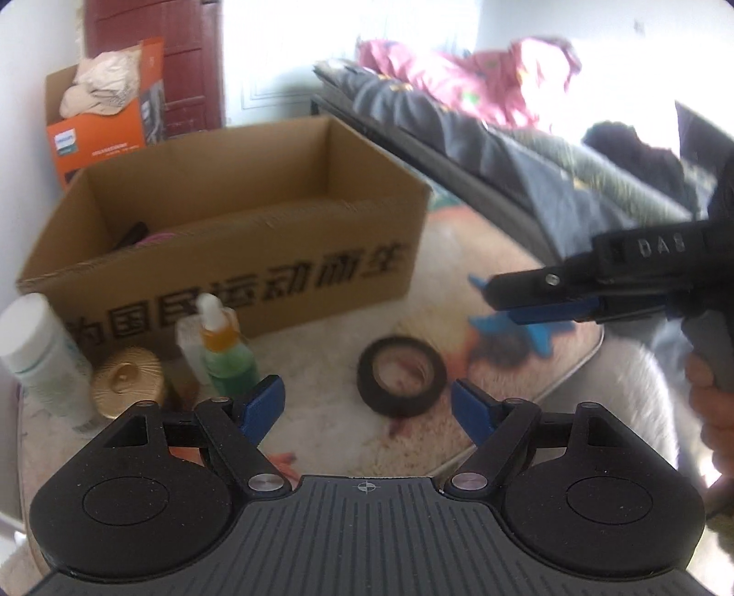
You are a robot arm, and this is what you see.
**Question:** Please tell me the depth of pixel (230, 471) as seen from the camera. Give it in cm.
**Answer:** about 6.3 cm

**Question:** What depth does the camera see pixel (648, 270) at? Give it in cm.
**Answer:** about 9.0 cm

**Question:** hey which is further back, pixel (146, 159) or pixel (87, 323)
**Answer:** pixel (146, 159)

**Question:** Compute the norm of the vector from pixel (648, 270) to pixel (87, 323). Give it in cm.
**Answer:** about 29.5 cm

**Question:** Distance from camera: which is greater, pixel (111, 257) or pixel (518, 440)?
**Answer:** pixel (111, 257)

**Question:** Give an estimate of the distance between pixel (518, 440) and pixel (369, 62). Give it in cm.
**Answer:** about 115.0 cm

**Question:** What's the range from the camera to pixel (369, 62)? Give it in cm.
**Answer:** about 90.3 cm

